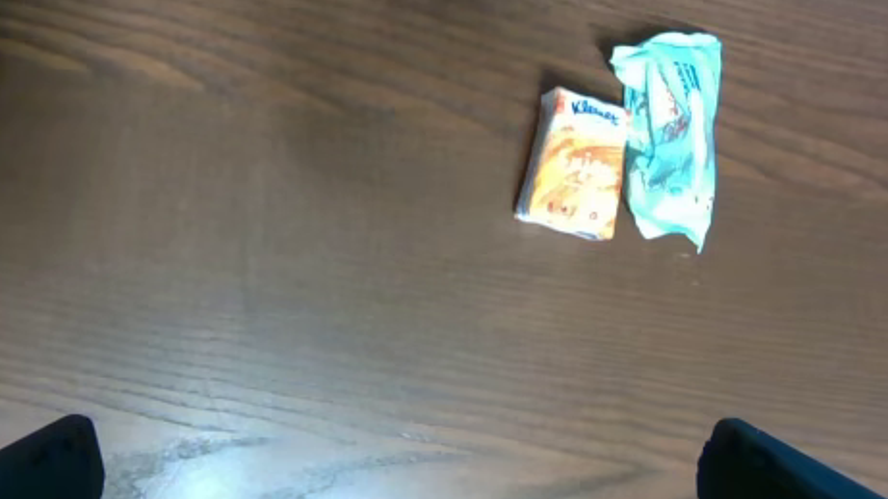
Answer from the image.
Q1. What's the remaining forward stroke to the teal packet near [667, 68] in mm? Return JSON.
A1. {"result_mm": 272}

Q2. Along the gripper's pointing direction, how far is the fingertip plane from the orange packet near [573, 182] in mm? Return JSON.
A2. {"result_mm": 240}

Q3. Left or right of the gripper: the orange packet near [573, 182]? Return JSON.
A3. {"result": "right"}

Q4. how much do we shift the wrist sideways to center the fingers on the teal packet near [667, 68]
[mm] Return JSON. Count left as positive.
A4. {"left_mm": -145}

